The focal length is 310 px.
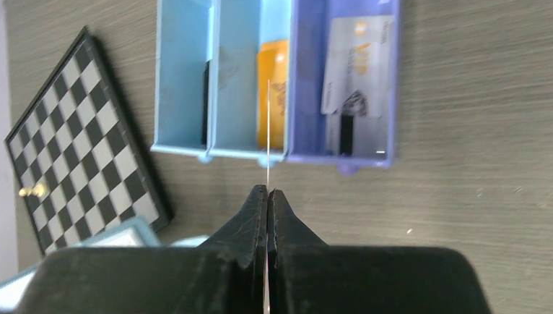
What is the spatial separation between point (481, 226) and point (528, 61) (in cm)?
12.8

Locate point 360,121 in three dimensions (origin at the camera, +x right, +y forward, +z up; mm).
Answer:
(74, 275, 31)

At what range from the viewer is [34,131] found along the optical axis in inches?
20.65

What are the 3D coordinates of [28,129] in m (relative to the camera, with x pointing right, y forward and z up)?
(-0.430, 0.533, 0.048)

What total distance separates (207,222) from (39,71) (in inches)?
17.47

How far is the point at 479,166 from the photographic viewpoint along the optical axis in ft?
0.80

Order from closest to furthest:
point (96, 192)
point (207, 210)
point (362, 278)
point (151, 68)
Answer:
1. point (362, 278)
2. point (207, 210)
3. point (151, 68)
4. point (96, 192)

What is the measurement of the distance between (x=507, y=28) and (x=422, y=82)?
6.7 centimetres

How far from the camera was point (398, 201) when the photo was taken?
0.900 ft

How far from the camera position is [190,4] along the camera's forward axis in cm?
33.1

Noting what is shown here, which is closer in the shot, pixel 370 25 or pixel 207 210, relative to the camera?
pixel 370 25

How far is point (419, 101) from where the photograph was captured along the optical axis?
0.26 meters

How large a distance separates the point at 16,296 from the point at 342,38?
0.35 m

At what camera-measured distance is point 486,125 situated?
0.793 feet

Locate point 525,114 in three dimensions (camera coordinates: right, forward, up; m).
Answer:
(0.185, 0.230, 0.031)

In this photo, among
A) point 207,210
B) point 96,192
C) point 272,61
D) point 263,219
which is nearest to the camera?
point 263,219

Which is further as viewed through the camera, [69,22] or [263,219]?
[69,22]

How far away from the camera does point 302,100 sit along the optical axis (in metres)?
0.25

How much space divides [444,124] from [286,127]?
0.427 feet

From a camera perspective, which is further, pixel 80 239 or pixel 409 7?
pixel 80 239

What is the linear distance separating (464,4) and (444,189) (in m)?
0.15

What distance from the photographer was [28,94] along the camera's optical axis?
0.57 meters

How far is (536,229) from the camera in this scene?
23.0cm
